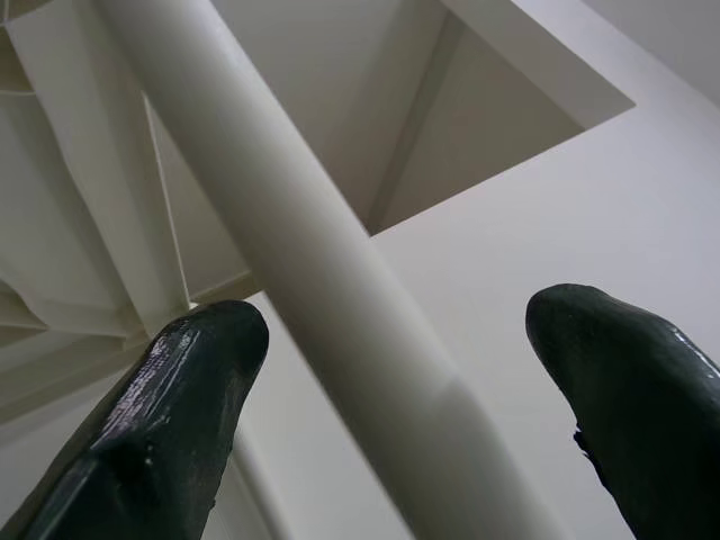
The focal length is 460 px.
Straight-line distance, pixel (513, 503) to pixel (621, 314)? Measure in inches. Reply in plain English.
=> The Euclidean distance from pixel (513, 503) to pixel (621, 314) measures 1.5 inches.
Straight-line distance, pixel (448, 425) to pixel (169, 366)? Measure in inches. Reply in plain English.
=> The Euclidean distance from pixel (448, 425) to pixel (169, 366) measures 1.9 inches.
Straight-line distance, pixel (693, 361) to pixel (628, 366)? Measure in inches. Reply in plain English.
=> The Euclidean distance from pixel (693, 361) to pixel (628, 366) measures 0.4 inches.
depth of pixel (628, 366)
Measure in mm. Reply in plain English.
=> The estimated depth of pixel (628, 366) from the camera is 70 millimetres.
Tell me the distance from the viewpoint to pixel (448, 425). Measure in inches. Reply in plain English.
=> Pixel (448, 425) appears at a camera distance of 3.2 inches.
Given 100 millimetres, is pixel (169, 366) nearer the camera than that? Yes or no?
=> Yes.
